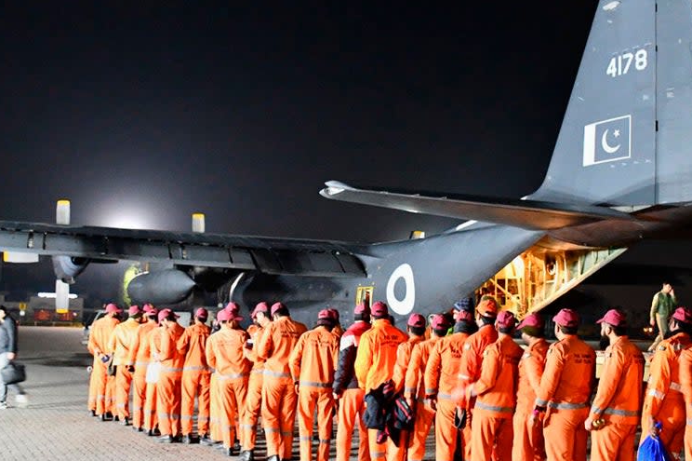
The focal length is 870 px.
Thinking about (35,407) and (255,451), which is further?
(35,407)

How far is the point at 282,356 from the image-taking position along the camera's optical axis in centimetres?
1052

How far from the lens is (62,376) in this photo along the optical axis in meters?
23.2

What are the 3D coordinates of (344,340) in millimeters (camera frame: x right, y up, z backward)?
(-14, -1252, -9935)

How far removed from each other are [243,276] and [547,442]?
14391 mm

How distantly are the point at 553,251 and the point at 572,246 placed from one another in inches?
55.8

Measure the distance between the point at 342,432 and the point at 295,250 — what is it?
10.4 m

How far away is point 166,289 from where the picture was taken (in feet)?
72.4

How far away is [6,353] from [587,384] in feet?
38.8

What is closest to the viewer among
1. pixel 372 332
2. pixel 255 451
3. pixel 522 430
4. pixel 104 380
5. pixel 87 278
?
pixel 522 430

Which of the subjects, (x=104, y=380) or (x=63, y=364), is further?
(x=63, y=364)

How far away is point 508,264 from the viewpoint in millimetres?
14822

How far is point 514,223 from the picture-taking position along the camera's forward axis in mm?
12534

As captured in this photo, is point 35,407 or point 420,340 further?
point 35,407

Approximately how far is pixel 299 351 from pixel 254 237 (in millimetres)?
10960

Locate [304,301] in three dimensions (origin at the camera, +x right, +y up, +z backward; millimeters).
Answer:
(-982, -1693, -20881)

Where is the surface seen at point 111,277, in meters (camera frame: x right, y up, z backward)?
(-6.82, -1.39, -25.73)

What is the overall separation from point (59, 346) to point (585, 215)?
31.7 meters

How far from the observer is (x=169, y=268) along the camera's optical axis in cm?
2203

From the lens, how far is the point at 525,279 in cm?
1600

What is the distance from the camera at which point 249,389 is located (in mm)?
10929

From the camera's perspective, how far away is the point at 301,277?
20.7 m

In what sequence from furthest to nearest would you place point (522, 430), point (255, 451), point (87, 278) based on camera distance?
point (87, 278) → point (255, 451) → point (522, 430)
